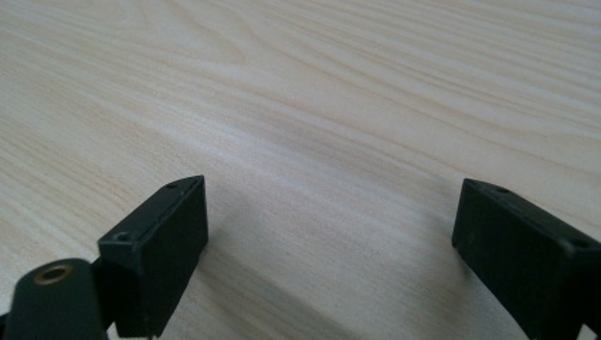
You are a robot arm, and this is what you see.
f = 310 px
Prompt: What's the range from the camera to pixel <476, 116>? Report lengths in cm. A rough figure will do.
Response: Roughly 13 centimeters.

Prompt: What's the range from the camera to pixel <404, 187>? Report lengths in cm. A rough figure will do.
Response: Roughly 12 centimeters.

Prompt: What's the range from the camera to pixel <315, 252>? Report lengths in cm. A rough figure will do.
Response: Roughly 11 centimeters.

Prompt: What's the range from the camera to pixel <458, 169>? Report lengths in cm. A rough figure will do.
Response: Roughly 12 centimeters.

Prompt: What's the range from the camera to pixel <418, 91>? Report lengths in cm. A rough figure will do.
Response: Roughly 14 centimeters.

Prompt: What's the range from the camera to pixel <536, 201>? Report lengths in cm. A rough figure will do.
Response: Roughly 11 centimeters.

